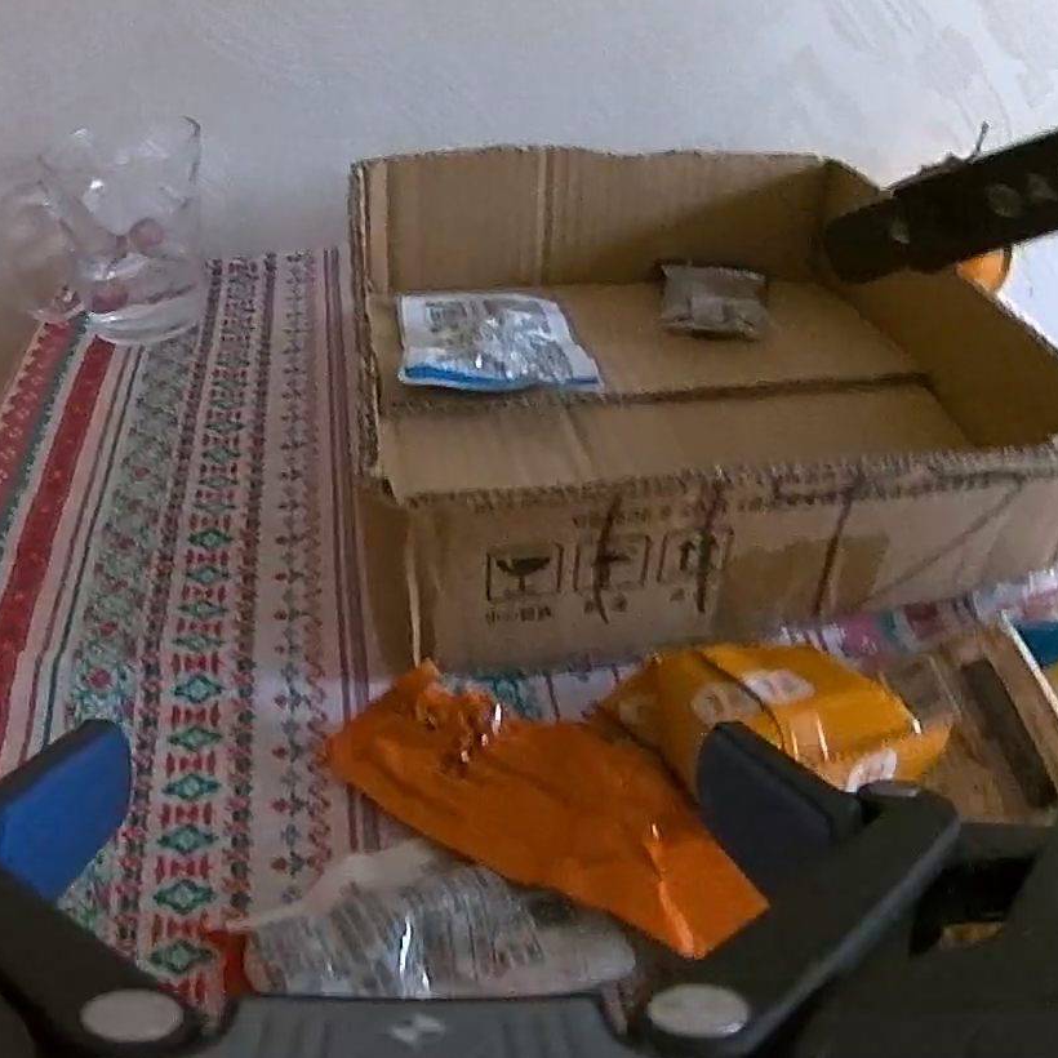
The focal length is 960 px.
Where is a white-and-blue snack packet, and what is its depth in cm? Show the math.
Pixel: (498, 343)
Edges: (401, 344), (577, 341)
Size in the image = sqrt((577 - 401)^2 + (344 - 341)^2) = 176 px
Actual size ≈ 7.5 cm
Distance = focal length * actual size / size in the image = 960 * 7.5 / 176 = 40.9 cm
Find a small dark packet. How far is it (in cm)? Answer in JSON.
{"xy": [714, 301], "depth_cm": 40.6}
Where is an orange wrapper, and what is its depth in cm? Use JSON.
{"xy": [556, 801], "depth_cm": 22.6}
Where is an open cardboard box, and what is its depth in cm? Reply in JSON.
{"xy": [685, 530], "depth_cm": 25.0}
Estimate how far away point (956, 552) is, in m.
0.271
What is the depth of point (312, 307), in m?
0.475
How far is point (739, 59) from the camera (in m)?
0.466
